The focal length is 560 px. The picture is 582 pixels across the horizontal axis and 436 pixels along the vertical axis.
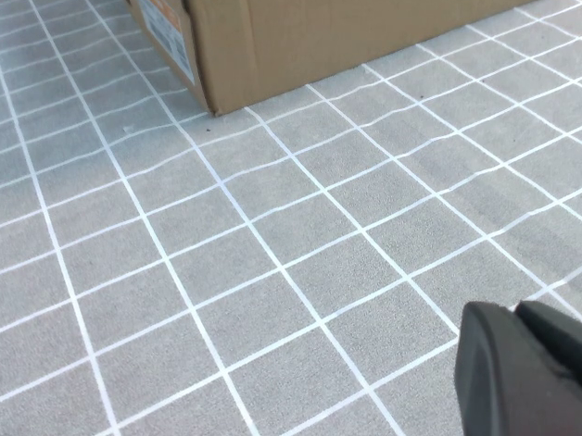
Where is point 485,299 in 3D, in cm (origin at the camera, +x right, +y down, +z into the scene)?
(8.9, 3.7, 25.8)

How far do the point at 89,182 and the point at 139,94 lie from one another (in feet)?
0.328

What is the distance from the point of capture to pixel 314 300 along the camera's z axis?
26.7cm

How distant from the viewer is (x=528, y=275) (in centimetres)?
26.5

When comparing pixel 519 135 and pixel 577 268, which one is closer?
pixel 577 268

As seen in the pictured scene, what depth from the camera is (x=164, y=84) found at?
42.9 cm

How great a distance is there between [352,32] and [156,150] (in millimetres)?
160

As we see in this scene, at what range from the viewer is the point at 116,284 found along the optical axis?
0.288 m

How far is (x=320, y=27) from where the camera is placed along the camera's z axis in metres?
0.384

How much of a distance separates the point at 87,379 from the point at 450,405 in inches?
6.12

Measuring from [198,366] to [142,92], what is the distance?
0.815 feet

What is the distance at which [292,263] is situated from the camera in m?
0.286

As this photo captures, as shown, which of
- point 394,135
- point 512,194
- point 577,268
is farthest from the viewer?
point 394,135

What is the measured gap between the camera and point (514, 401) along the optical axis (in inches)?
2.85

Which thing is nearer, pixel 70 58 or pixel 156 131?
pixel 156 131

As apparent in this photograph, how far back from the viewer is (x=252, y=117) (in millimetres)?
386

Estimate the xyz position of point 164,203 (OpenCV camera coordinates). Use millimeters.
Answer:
(-74, -9, 330)

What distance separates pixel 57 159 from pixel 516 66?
0.318 m

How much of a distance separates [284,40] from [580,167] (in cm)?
19.8

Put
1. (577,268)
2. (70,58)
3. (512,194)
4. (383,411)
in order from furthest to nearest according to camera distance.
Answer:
1. (70,58)
2. (512,194)
3. (577,268)
4. (383,411)

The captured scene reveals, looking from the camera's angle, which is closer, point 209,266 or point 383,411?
point 383,411

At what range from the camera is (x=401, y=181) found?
32.2cm

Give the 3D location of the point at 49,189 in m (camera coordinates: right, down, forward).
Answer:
(-0.149, -0.018, 0.351)
